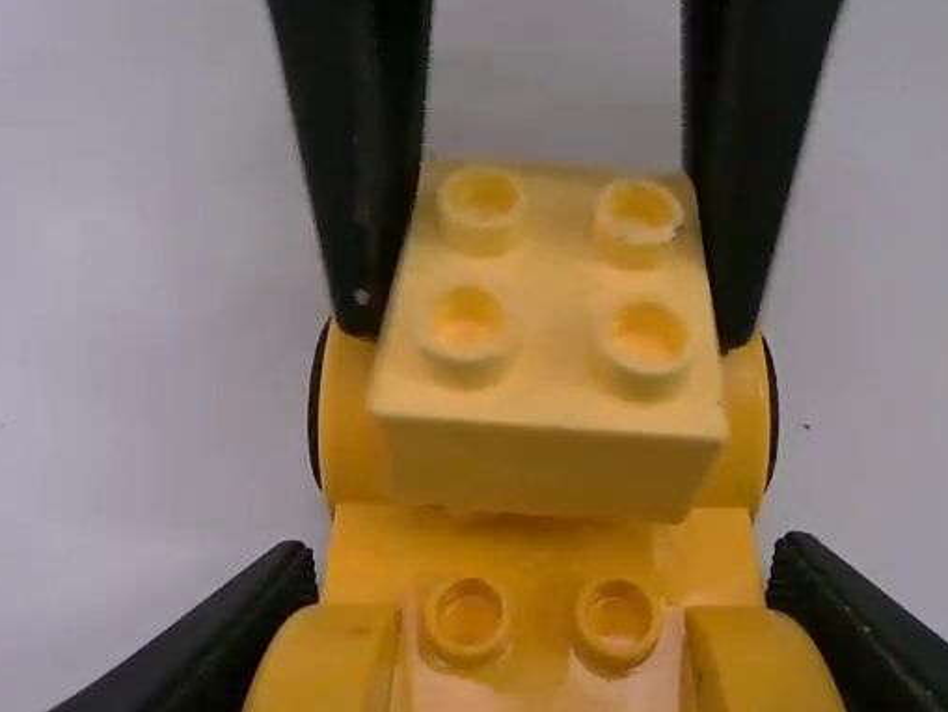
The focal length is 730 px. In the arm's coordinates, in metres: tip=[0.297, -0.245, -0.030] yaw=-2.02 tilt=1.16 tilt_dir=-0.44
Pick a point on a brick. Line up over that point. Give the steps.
Brick: pixel (554, 366)
Spot straight below the gripper: (543, 580)
Offset right in the picture ≈ 0.002 m
Offset up in the picture ≈ 0.008 m
Picture right, in the arm's axes = (cos(yaw), sin(yaw)) = (cos(-2.02), sin(-2.02)) = (-0.434, -0.901)
Picture up, in the arm's axes = (-sin(yaw), cos(yaw)) = (0.901, -0.434)
Move = offset right × picture right + offset up × picture up = 0.002 × (-0.434, -0.901) + 0.008 × (0.901, -0.434) = (0.006, -0.005) m
Goal = tip + move = (0.297, -0.245) + (0.006, -0.005) = (0.303, -0.250) m
Distance to move = √(0.006² + (-0.005)²) = 0.008 m
Lined up before moving (within 0.02 m)? 0.008 < 0.02, so yes
